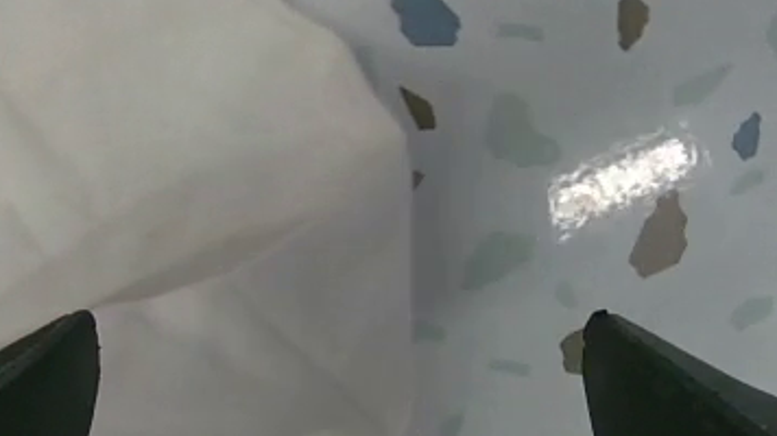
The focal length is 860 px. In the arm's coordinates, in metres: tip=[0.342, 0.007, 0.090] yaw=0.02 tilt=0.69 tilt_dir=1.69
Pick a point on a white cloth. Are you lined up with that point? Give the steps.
White cloth: at (123, 138)
Spot straight below the gripper: (362, 254)
Gap right in the picture ≈ -0.061 m
Gap up in the picture ≈ 0.028 m
Picture right, in the arm's axes = (cos(yaw), sin(yaw)) = (cos(0.02), sin(0.02)) = (1.000, 0.020)
Picture up, in the arm's axes = (-sin(yaw), cos(yaw)) = (-0.020, 1.000)
Move = gap right * picture right + gap up * picture up = -0.061 * (1.000, 0.020) + 0.028 * (-0.020, 1.000) = (-0.062, 0.027) m
Target = tip + move = (0.342, 0.007) + (-0.062, 0.027) = (0.280, 0.034) m
Distance to move = sqrt((-0.062)^2 + 0.027^2) = 0.068 m
Lined up (within 0.02 m)? 0.068 >= 0.02, so no
